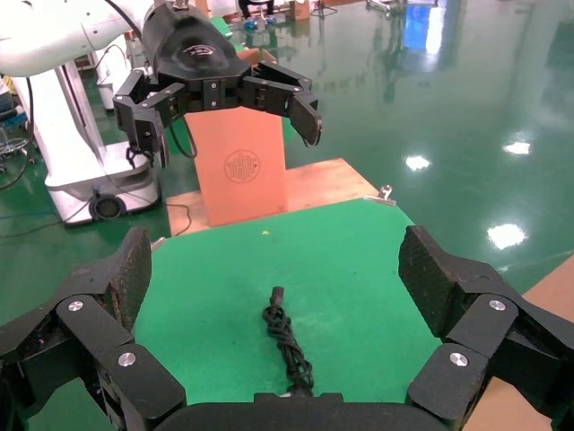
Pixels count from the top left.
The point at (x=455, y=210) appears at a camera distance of 853mm.
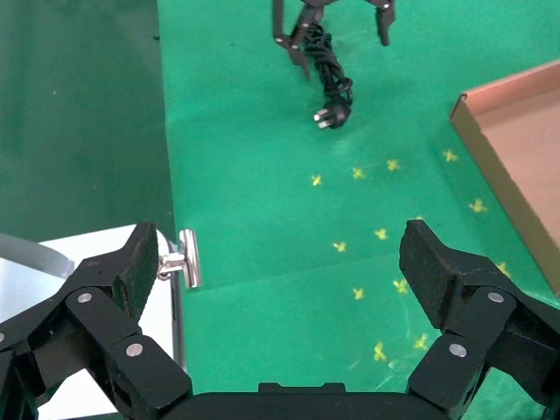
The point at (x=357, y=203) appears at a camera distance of 476mm.
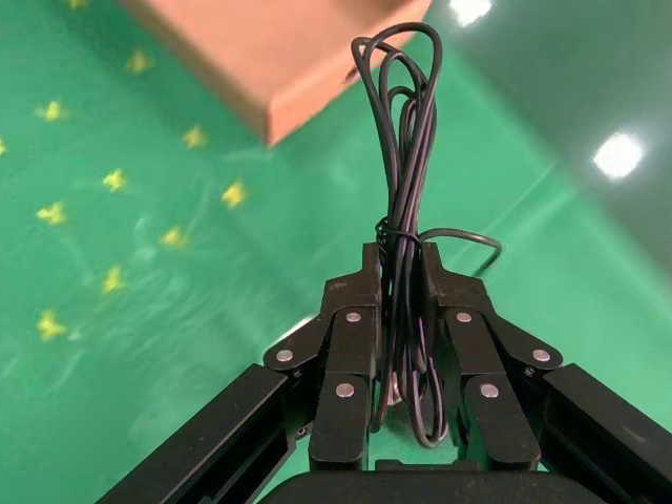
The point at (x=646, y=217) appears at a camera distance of 422mm.
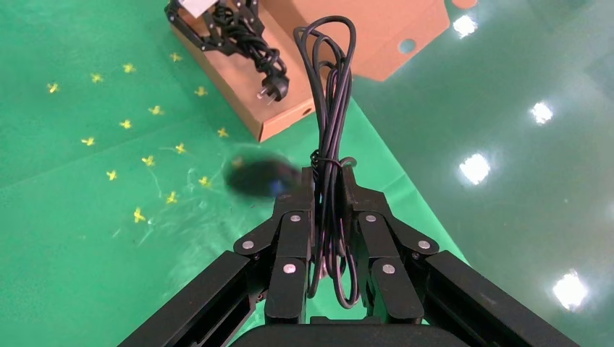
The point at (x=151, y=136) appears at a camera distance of 437mm.
